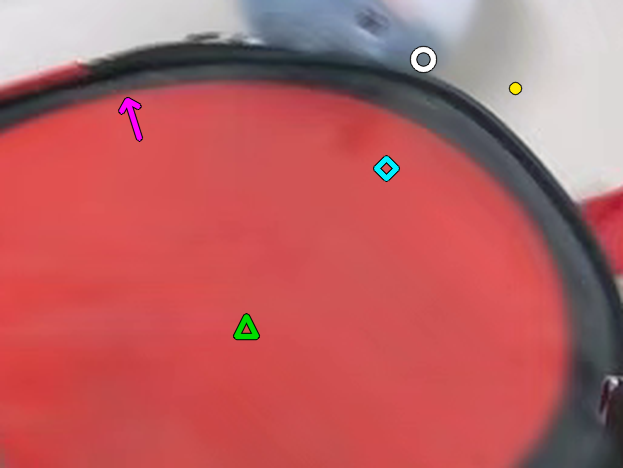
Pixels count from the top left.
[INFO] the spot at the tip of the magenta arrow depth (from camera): 23.8 centimeters
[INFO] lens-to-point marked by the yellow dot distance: 26.9 centimeters
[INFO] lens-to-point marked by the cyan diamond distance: 23.0 centimeters
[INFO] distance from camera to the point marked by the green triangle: 19.9 centimeters
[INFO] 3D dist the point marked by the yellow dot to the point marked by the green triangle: 11.3 centimeters
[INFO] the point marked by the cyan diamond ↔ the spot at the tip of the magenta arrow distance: 6.6 centimeters
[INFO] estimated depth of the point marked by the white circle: 25.7 centimeters
